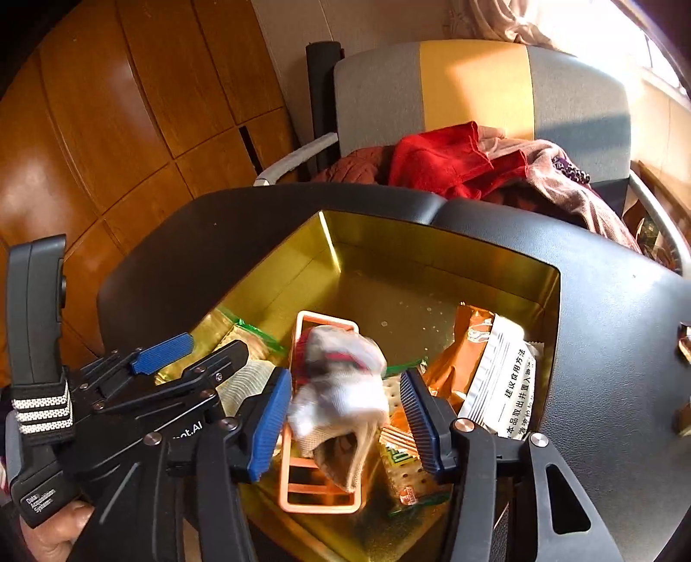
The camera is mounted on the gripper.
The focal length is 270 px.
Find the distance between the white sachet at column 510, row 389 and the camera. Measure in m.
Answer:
0.123 meters, roughly.
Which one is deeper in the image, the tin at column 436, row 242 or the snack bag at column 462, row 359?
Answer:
The tin is more distant.
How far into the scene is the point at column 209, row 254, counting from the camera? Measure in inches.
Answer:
Approximately 17.5 inches.
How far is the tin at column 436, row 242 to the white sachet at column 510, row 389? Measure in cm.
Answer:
About 16.7 centimeters, straight-line.
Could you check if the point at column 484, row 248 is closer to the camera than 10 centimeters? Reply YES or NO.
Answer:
NO.
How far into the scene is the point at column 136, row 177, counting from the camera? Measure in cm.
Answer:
I'd estimate 70.5 centimeters.
